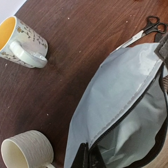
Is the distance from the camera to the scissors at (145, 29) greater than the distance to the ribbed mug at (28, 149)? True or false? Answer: true
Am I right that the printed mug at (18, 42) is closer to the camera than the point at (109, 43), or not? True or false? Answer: true
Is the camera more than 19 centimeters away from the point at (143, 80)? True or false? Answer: false
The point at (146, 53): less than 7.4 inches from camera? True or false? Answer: true
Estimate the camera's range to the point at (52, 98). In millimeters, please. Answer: roughly 260 millimeters
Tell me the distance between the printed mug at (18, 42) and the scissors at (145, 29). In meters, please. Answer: roughly 0.259 meters
